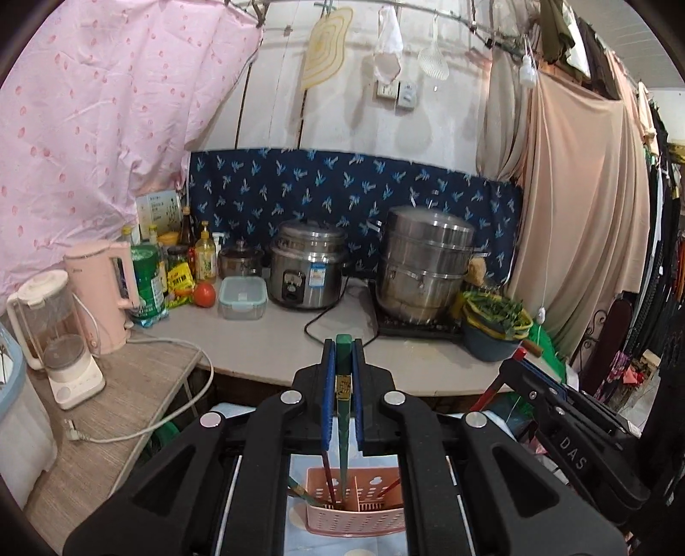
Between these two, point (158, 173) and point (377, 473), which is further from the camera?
point (158, 173)

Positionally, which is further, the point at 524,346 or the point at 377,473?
the point at 524,346

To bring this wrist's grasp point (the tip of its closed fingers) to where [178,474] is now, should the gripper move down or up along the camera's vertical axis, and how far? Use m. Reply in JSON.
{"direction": "down", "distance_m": 0.018}

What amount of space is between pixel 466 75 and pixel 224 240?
137.2 cm

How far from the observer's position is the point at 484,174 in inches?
40.11

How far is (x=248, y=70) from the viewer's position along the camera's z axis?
0.864 meters

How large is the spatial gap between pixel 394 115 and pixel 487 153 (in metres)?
0.455

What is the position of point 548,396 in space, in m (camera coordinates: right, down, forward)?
(0.122, 0.071, 0.108)

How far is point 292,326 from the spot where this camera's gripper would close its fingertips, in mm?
648

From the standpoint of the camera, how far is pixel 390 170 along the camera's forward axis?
941 millimetres

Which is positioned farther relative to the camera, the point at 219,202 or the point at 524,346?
the point at 219,202

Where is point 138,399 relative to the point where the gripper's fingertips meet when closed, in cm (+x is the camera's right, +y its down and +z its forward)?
(-38.7, 19.7, 21.4)

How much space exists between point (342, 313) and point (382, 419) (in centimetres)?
79.6

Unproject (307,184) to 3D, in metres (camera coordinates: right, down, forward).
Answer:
(-0.139, -0.359, 0.963)

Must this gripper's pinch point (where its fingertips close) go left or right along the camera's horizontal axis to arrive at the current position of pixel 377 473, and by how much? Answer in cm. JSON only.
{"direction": "right", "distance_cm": 4.4}

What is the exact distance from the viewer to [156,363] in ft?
1.478

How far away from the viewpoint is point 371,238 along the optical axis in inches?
42.05

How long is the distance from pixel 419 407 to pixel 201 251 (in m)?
0.955

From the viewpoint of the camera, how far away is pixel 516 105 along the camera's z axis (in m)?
0.785

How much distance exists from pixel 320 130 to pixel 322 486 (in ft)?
3.785

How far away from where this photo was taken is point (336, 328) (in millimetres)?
772

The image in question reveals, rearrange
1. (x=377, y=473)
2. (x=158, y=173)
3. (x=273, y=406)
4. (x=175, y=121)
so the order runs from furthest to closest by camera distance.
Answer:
(x=158, y=173)
(x=175, y=121)
(x=377, y=473)
(x=273, y=406)

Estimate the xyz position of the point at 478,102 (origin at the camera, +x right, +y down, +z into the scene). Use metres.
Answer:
(0.650, -0.840, 0.931)

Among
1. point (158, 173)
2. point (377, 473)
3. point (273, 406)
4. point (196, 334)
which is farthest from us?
point (158, 173)

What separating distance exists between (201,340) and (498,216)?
1153 millimetres

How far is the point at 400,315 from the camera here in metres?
0.769

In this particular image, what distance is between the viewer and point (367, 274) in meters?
1.148
